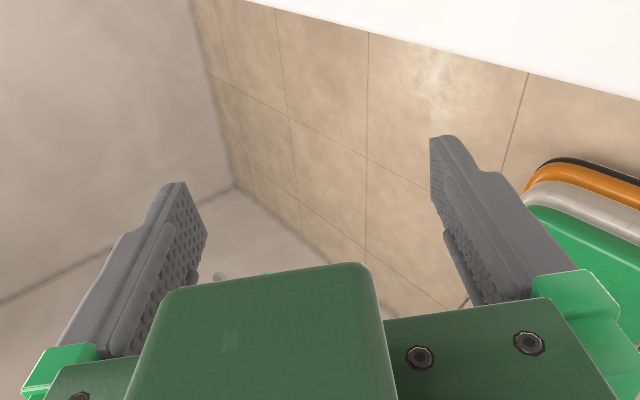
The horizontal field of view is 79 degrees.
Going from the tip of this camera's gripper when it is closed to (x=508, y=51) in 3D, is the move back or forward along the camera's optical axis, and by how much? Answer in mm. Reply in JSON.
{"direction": "forward", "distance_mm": 178}

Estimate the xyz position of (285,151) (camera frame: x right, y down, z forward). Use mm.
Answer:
(-208, -292, 2360)

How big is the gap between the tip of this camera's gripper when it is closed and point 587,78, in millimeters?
268

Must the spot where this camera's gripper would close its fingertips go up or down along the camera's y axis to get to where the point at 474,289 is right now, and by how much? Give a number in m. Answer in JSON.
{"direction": "down", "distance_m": 0.031}

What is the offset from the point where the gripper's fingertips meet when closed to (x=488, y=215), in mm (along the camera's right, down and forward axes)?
(49, 9, -52)

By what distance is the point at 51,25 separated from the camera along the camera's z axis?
202.0cm

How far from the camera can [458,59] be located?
47.56 inches

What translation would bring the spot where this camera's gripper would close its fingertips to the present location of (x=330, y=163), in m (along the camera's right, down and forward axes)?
(0.058, -0.185, 1.878)

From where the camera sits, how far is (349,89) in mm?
1660

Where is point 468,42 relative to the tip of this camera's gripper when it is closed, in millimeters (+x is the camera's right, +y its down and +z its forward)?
(140, -140, 202)

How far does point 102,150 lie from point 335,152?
5.034 feet

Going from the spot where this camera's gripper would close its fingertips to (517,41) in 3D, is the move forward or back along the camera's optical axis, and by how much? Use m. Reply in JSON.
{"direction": "forward", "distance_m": 0.169}

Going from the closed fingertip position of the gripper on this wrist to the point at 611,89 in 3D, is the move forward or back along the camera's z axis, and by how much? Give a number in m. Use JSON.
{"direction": "forward", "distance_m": 0.134}

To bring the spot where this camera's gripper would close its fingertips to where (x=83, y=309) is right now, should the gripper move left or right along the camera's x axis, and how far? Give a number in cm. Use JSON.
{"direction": "left", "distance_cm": 5.9}

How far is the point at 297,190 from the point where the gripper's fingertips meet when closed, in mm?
2322

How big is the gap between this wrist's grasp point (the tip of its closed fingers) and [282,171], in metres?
2.377

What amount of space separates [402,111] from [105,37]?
1.773 meters

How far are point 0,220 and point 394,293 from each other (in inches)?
90.30

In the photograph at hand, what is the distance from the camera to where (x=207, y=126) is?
9.423 ft

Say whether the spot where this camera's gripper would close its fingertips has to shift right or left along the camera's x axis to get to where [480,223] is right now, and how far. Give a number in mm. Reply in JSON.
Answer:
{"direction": "right", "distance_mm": 46}
